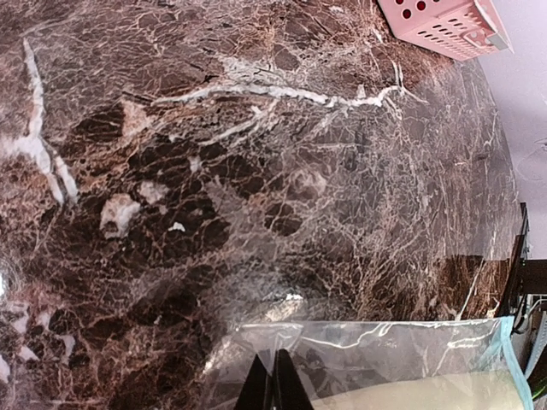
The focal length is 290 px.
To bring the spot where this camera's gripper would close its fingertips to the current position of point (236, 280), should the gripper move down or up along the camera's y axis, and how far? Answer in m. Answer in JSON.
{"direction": "up", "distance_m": 0.024}

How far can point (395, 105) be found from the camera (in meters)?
0.192

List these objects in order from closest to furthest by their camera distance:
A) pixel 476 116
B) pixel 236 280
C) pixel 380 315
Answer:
pixel 236 280 → pixel 380 315 → pixel 476 116

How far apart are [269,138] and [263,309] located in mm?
76

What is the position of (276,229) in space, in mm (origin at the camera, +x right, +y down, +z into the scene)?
(5, 10, 128)

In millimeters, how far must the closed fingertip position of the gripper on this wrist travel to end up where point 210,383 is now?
34

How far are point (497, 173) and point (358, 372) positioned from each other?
1.270 feet

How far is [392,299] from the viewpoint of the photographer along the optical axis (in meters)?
0.169

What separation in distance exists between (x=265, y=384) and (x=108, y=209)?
7.6 cm

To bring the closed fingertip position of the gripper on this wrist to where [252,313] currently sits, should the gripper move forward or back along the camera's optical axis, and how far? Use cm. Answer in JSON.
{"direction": "forward", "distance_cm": 2.6}

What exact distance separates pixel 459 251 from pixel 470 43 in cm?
21.8

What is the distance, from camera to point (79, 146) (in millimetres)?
88

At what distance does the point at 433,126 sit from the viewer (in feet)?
0.739

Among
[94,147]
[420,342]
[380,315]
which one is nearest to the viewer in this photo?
[94,147]

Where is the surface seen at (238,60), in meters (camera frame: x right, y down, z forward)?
(-0.013, -0.069, 0.126)

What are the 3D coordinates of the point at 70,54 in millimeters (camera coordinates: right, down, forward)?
(-77, -59, 86)

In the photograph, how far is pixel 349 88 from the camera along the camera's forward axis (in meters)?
0.166

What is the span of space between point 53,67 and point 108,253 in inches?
2.93

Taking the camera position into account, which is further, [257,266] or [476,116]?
[476,116]

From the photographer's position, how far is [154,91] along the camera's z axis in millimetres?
104

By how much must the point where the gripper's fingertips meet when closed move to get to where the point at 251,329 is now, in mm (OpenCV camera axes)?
(-9, -2, 24)

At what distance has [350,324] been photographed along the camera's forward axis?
0.147 meters

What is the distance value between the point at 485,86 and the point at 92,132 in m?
0.568

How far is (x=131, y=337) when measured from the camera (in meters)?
0.091

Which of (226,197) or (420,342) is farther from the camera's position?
(420,342)

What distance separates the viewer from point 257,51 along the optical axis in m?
0.132

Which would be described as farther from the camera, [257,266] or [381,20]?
[381,20]
